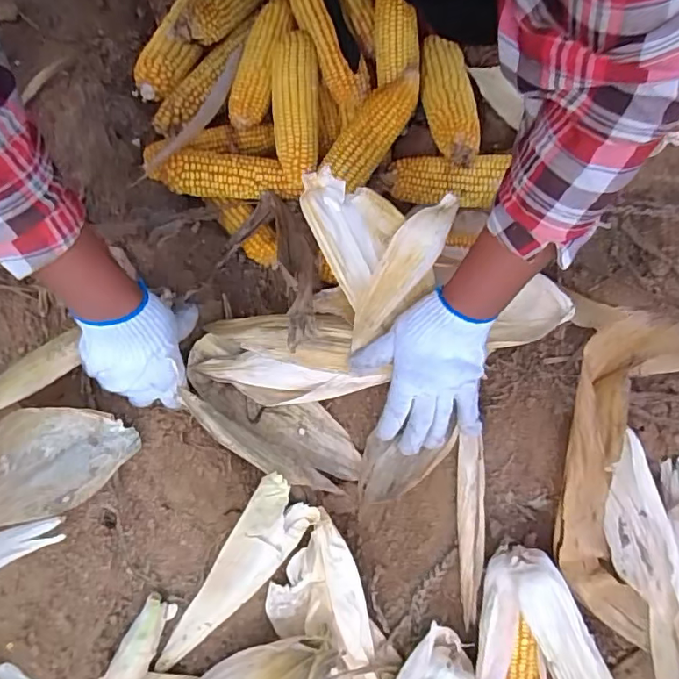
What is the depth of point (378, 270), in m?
0.43
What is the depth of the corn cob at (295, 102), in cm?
57.8
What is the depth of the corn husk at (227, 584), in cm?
52.6
